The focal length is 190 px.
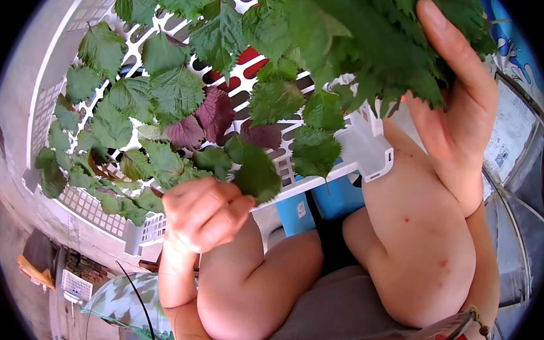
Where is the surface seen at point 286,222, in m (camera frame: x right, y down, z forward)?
(0.051, 0.183, 0.628)

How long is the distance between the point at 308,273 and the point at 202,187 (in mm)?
240

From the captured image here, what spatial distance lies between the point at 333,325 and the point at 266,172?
0.681 feet

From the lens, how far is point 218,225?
0.151m

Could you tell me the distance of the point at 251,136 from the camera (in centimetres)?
25.1

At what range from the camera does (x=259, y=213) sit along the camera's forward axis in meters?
0.934

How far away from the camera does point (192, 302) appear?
0.237m

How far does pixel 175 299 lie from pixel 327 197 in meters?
0.411

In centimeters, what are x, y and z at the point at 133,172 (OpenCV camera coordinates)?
(-23.0, 0.3, 24.7)

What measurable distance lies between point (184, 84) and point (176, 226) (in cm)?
15.2

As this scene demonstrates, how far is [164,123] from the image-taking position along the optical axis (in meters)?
0.195

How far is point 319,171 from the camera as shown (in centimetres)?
23.6

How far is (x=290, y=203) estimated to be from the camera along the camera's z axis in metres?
0.622

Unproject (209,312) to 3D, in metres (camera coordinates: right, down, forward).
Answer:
(-0.089, 0.199, 0.193)

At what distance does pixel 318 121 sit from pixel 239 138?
0.111 meters

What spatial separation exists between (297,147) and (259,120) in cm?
7.0

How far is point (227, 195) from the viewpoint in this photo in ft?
0.533

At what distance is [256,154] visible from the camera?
0.223m
